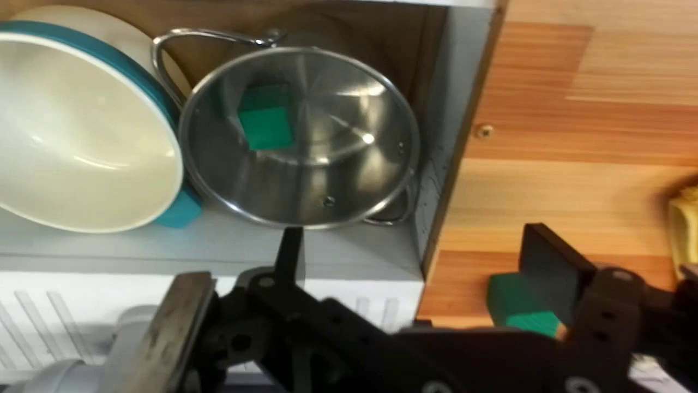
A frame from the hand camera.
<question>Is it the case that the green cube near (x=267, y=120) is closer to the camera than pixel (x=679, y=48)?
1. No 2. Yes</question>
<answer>1.</answer>
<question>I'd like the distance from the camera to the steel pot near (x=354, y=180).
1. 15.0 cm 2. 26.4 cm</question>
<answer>2.</answer>
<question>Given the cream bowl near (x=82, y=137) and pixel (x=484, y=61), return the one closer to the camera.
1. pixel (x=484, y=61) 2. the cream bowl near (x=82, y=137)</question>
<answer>1.</answer>
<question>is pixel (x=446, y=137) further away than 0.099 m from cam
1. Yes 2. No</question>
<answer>1.</answer>
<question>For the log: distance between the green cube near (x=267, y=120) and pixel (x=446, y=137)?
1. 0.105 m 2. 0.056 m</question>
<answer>1.</answer>
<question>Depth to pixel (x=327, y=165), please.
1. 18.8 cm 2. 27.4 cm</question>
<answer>2.</answer>
